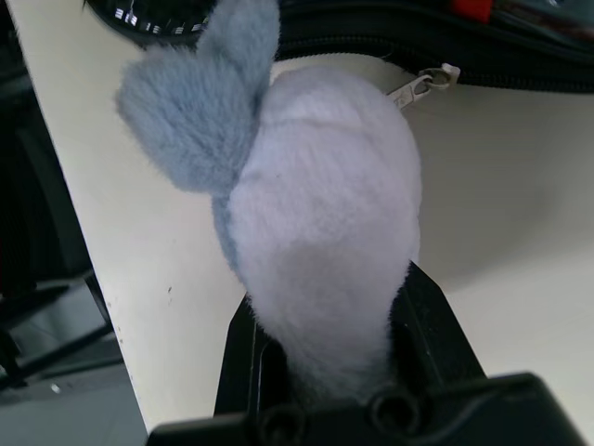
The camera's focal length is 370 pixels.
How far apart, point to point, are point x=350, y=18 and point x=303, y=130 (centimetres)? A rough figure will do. 7 cm.
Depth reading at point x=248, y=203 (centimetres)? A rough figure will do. 6 cm.
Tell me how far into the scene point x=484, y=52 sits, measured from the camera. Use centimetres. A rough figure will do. 11 cm.
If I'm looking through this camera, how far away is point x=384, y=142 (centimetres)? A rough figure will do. 6 cm.
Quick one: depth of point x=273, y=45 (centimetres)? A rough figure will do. 6 cm.
